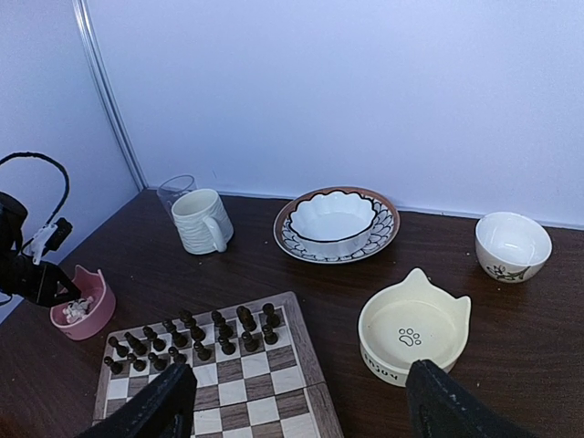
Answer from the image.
### Compute the x-y correction (end-effector frame, no approach) needed to point the gripper at the board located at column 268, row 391. I need it in centimetres.
I'd say 3.2 cm left and 20.0 cm down.

### Is the gripper going to be short of the small cup located at column 202, row 219 even after moving 24 cm in the direction it points? (Y/N)
Y

### How far left/right must the TCP travel to sit in line with the pawn located at column 116, row 367 in centimetres?
Maybe 23.5 cm left.

### In gripper-forward terms, how far away is the board from the tips in centimetres?
13.0 cm along the approach axis.

### find the forward offset of the pawn located at column 116, row 367 from the fingertips along the gripper's pointing direction
I need it in centimetres.
Something like 15.2 cm.

### Could you tell me how far to the left or right the small cup located at column 202, row 219 is from the fingers in centimetres?
Maybe 16.2 cm left.

